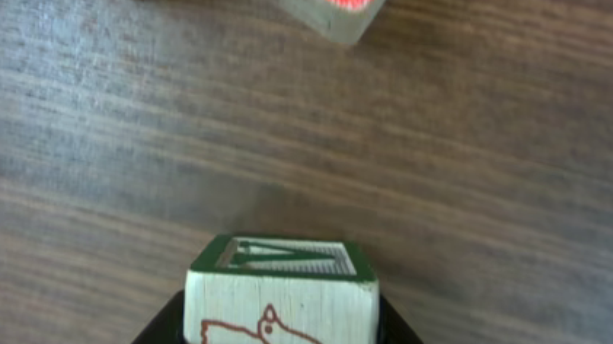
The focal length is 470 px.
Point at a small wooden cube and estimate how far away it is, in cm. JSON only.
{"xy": [281, 293], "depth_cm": 7.3}
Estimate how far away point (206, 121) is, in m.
0.106
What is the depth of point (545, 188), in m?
0.099
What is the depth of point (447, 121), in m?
0.101
